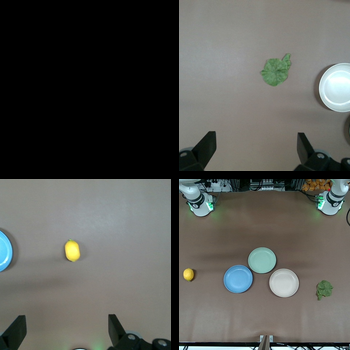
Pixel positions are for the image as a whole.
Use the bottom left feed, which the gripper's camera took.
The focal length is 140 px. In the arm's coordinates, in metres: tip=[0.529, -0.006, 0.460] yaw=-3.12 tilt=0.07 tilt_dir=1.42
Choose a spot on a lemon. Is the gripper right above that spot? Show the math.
Lemon: pixel (72, 250)
Going straight down, the gripper lands at: (74, 260)
Gap right in the image ≈ -0.005 m
Gap up in the image ≈ 0.043 m
Image right, in the arm's axes = (cos(yaw), sin(yaw)) = (cos(-3.12), sin(-3.12)) = (-1.000, -0.022)
Image up, in the arm's axes = (-sin(yaw), cos(yaw)) = (0.022, -1.000)
Move = gap right × image right + gap up × image up = -0.005 × (-1.000, -0.022) + 0.043 × (0.022, -1.000) = (0.006, -0.043) m
Target = tip + move = (0.529, -0.006) + (0.006, -0.043) = (0.535, -0.049) m
Distance to move = √(0.006² + (-0.043)²) = 0.043 m
Lined up (within 0.02 m)? 0.043 ≥ 0.02, so no
